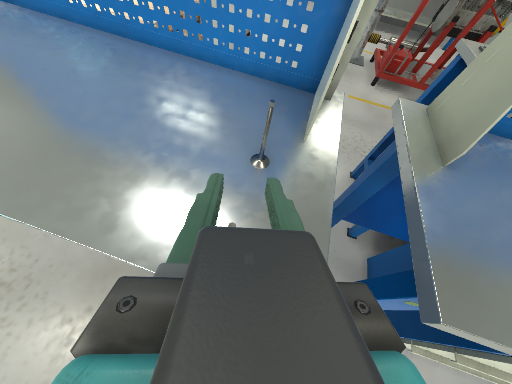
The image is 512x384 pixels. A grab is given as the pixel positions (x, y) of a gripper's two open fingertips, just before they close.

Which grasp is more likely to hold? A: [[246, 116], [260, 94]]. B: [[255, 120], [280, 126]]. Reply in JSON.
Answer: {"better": "B", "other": "misses"}

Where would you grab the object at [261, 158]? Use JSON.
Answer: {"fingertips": [[257, 121], [278, 126]]}

